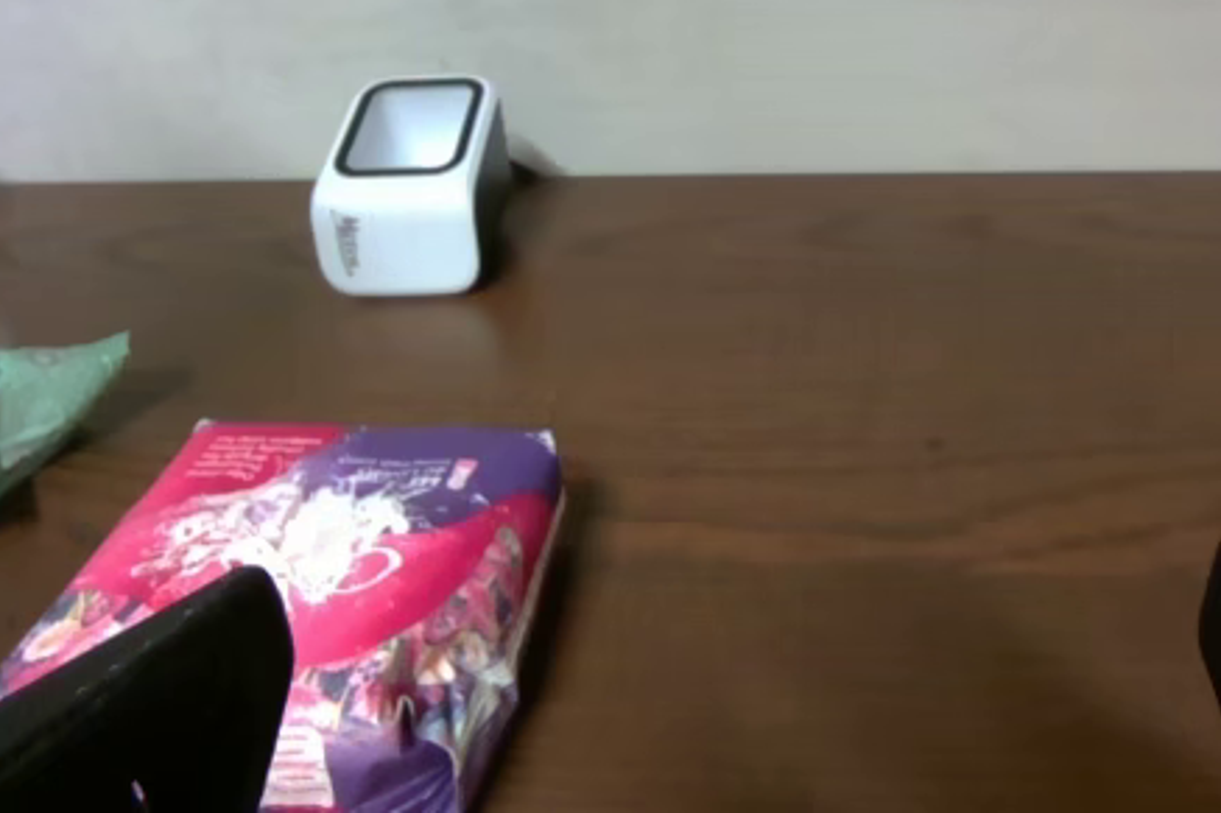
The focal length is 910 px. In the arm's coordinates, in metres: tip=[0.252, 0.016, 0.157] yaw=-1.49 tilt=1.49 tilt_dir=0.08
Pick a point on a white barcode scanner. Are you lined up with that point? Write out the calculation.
White barcode scanner: pixel (414, 182)
Going straight down, the gripper lands: below the picture
Offset right in the picture ≈ -0.168 m
Offset up in the picture ≈ 0.376 m
Picture right, in the arm's axes = (cos(yaw), sin(yaw)) = (cos(-1.49), sin(-1.49)) = (0.081, -0.997)
Picture up, in the arm's axes = (-sin(yaw), cos(yaw)) = (0.997, 0.081)
Move = offset right × picture right + offset up × picture up = -0.168 × (0.081, -0.997) + 0.376 × (0.997, 0.081) = (0.361, 0.198) m
Target = tip + move = (0.252, 0.016) + (0.361, 0.198) = (0.613, 0.214) m
Length of the move = √(0.361² + 0.198²) = 0.412 m
Lined up (within 0.02 m)? 0.412 ≥ 0.02, so no
